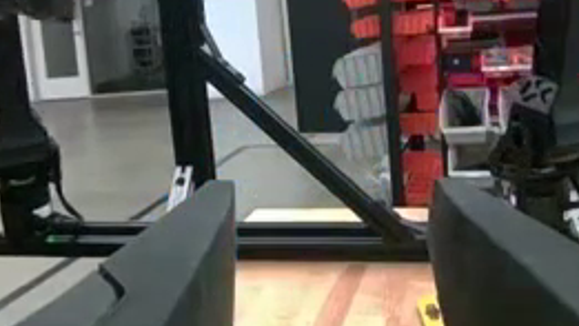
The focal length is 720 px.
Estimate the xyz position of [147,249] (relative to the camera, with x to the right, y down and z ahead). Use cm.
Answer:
(-1.6, 0.9, 8.0)

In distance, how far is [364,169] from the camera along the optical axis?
299.7 cm

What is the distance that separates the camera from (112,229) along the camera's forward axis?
889 millimetres

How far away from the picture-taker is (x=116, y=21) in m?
5.222

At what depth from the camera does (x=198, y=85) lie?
0.778m

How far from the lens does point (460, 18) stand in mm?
2351

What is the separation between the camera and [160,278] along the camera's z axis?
2.89 inches

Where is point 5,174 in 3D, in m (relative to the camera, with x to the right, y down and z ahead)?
(-0.339, 0.012, 0.852)

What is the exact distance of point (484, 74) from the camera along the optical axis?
2352 millimetres

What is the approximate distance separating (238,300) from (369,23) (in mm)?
2250

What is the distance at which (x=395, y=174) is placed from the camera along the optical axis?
2.807m

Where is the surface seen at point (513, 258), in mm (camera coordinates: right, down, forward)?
(24, 10, 81)

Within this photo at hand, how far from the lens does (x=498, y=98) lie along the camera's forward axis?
2.350m
